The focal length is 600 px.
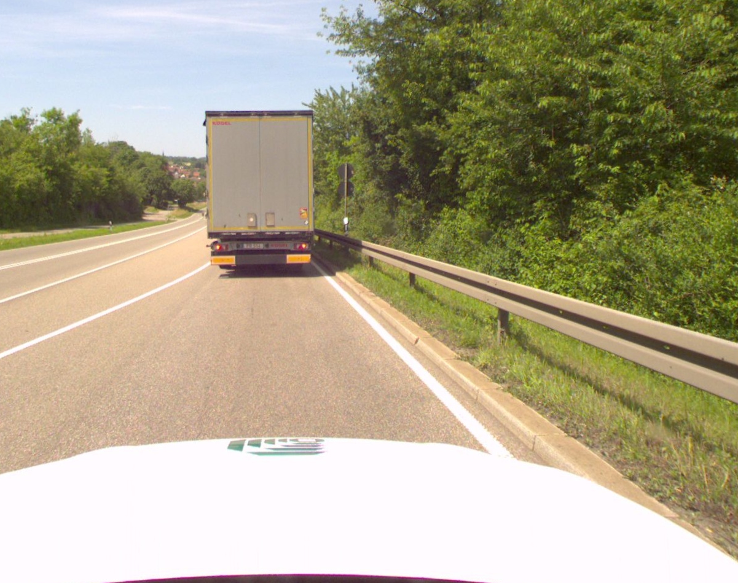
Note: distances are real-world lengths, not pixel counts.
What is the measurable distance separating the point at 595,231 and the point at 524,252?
1878mm

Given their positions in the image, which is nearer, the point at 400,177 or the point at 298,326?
the point at 298,326

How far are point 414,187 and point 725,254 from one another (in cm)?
1473

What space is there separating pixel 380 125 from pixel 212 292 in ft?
39.9

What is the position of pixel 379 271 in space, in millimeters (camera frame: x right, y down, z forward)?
(135, -482, 13813)

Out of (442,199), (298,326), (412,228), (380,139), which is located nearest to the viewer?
(298,326)

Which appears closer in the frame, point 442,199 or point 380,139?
point 442,199

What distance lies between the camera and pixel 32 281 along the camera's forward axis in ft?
42.6

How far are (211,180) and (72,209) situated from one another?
194ft

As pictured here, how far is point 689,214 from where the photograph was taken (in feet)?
25.7

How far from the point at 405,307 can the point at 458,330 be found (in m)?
1.69

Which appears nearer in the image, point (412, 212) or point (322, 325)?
point (322, 325)

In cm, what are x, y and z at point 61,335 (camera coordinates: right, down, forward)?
(-395, 58, 721)

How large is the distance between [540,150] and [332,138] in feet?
81.4

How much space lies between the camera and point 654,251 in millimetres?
7623

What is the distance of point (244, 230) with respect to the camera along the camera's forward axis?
13.9m

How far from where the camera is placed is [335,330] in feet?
25.9

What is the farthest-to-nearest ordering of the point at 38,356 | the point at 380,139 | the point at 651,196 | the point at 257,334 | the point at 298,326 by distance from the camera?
the point at 380,139 → the point at 651,196 → the point at 298,326 → the point at 257,334 → the point at 38,356

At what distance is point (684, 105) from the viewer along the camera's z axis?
905 cm

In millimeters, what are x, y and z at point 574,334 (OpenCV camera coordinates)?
(1535, 300, 5058)

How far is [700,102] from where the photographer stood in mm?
9250

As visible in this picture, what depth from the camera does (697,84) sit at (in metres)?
8.78

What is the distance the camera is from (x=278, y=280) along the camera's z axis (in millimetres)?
13560
